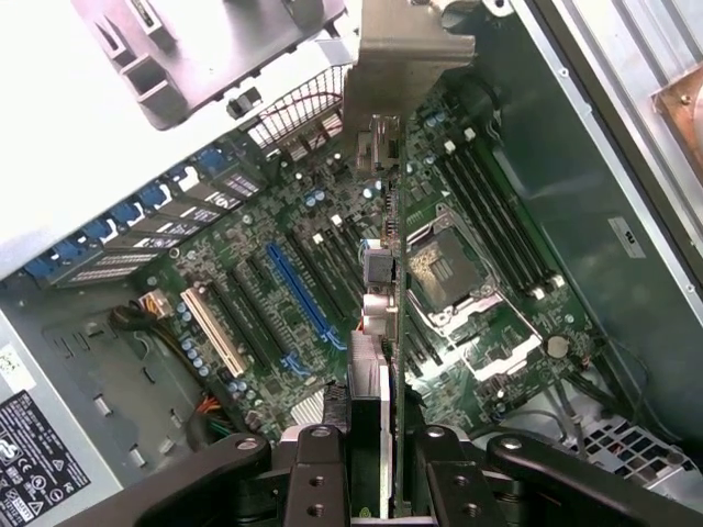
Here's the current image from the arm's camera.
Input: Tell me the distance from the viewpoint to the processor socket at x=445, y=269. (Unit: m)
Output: Depth: 0.380 m.
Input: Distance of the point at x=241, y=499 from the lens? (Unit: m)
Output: I'd say 0.095 m.
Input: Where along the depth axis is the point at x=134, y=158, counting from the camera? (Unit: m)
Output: 0.227 m from the camera.
